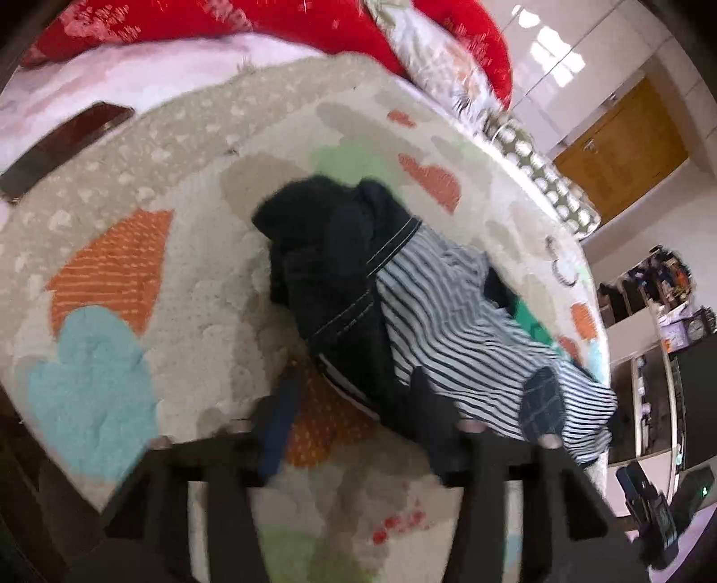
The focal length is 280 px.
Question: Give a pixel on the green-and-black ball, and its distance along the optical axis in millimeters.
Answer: I can't see the green-and-black ball here.

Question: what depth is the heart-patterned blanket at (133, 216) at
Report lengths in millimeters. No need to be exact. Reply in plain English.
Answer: The camera is separated from the heart-patterned blanket at (133, 216) by 120mm.

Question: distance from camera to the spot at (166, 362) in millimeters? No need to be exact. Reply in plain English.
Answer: From the viewpoint of this photo, the spot at (166, 362) is 105mm away.

